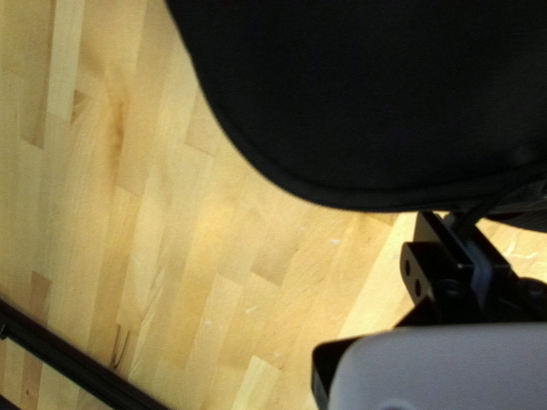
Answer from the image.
the spot at pixel (46,70) z-depth ... 35.3 centimetres
the spot at pixel (255,174) camera distance ... 30.1 centimetres
the spot at pixel (375,292) ↔ the spot at pixel (347,308) distance ... 2.6 centimetres
